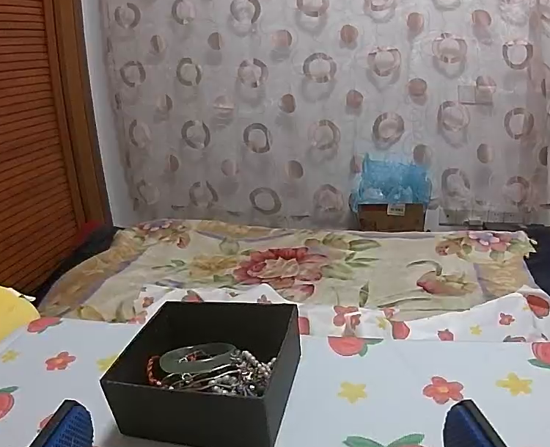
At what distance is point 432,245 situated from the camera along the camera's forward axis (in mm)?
1336

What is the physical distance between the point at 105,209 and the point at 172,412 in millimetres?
2229

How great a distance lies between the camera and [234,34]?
6.822ft

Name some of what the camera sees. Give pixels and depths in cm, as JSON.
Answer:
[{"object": "jewelry", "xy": [213, 365], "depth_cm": 35.9}]

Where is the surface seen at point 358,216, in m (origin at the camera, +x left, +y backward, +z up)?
(-0.374, -2.015, 0.037)

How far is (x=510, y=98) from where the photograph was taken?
1.854 metres

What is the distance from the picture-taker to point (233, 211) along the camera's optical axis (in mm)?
2370

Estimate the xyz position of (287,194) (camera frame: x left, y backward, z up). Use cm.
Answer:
(-6.1, -228.2, 14.5)

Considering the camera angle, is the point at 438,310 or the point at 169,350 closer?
the point at 169,350

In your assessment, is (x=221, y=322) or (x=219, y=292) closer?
(x=221, y=322)

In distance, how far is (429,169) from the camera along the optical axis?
208.6 cm

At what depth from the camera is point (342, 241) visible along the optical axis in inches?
55.89

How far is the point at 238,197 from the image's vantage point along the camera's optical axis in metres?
2.341

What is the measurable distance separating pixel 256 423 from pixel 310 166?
78.12 inches

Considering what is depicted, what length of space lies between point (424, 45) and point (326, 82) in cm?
50.4

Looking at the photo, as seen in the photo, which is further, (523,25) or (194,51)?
(194,51)

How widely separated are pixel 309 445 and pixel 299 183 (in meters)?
1.988

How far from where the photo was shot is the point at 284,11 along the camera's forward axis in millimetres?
1998
